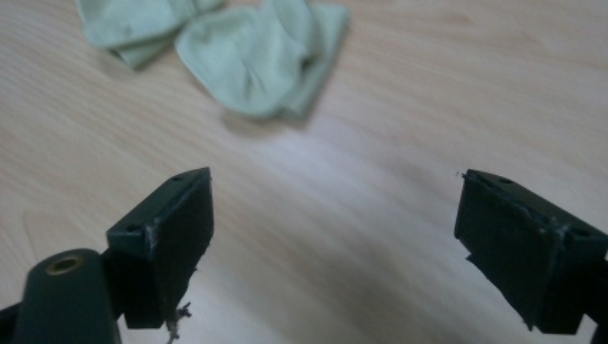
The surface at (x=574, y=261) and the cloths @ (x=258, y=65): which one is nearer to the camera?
The surface at (x=574, y=261) is closer.
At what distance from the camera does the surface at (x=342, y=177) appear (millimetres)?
I'd estimate 151 millimetres.
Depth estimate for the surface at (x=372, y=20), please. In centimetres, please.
The depth is 19.3 centimetres.
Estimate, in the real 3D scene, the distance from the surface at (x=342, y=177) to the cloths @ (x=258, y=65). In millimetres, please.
Straight line: 87 millimetres.
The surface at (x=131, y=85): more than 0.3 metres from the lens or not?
Nope
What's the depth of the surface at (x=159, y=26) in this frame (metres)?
0.192 metres, roughly.
